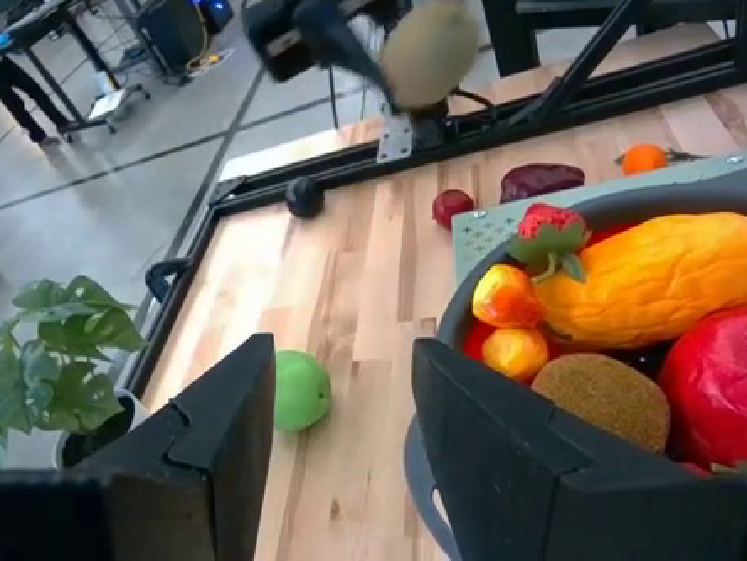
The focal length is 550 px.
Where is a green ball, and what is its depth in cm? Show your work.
Pixel: (301, 378)
Opposite edges: (302, 352), (302, 428)
Size in pixels = 428 - 352 = 76 px
Physical size ≈ 6.9 cm
Depth = focal length · physical size / size in pixels = 550 · 6.9 / 76 = 49.9 cm
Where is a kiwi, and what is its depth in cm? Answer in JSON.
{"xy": [589, 383], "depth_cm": 22.6}
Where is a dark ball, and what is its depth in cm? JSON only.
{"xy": [301, 191], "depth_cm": 77.8}
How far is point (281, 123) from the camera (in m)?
3.197
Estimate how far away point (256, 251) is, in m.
0.789
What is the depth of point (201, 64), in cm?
465.8
